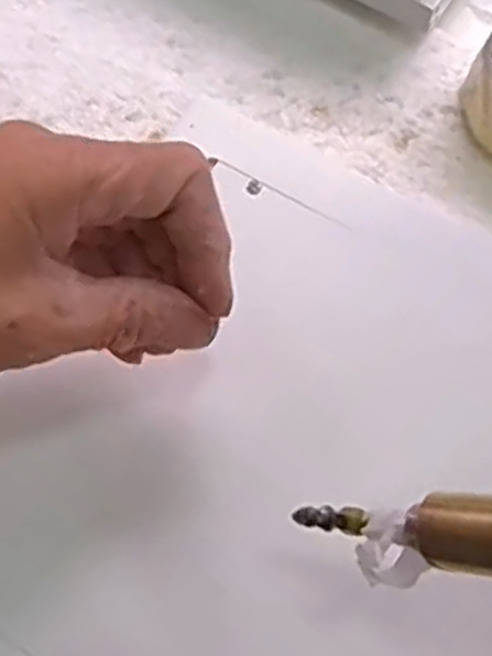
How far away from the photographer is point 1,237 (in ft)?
0.792

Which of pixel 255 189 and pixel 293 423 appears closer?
pixel 293 423

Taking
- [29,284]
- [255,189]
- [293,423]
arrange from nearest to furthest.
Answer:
[29,284] < [293,423] < [255,189]

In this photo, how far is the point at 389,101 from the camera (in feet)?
1.409

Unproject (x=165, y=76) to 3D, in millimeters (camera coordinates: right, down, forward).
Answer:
(-40, -124, 424)

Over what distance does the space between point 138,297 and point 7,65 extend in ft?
0.678

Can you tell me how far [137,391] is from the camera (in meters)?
0.344

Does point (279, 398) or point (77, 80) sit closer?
point (279, 398)

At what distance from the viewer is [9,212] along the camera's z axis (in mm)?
241

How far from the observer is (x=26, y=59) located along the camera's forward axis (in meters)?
0.425

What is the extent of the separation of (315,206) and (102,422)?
133 mm

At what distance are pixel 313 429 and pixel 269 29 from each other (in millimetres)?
220

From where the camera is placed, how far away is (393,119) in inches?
16.74

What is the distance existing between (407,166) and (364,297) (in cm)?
8.1

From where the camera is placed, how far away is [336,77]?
43.3 centimetres

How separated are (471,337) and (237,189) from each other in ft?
0.380

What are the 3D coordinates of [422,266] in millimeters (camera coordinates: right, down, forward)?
(76, -27, 386)

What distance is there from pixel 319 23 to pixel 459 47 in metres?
0.075

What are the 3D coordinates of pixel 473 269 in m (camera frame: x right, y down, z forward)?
(0.099, -0.027, 0.389)

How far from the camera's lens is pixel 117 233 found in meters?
0.295

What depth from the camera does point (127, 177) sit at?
255 mm

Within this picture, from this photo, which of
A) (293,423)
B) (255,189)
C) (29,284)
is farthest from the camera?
(255,189)
